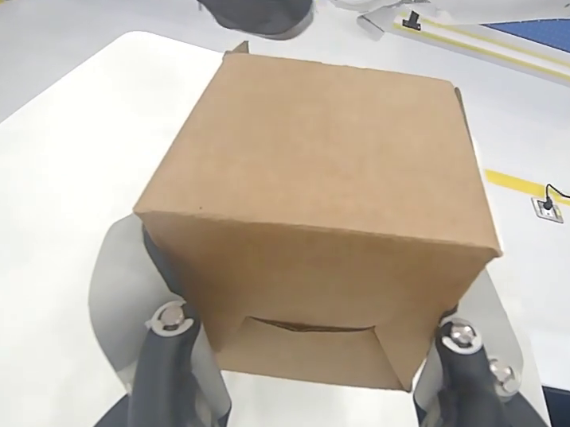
open gripper how much for the carton seen at x=318, y=196 in inches? Roughly is fine. Don't use digits.
three inches
